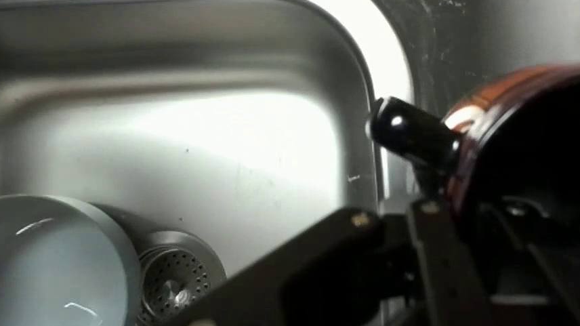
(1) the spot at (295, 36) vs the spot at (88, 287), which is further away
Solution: The spot at (88, 287).
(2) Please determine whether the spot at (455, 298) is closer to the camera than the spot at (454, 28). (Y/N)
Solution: Y.
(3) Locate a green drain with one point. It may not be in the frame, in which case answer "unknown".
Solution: unknown
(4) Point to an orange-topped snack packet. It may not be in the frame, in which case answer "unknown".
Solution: unknown
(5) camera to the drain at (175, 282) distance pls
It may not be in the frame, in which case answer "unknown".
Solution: Approx. 50.1 centimetres.
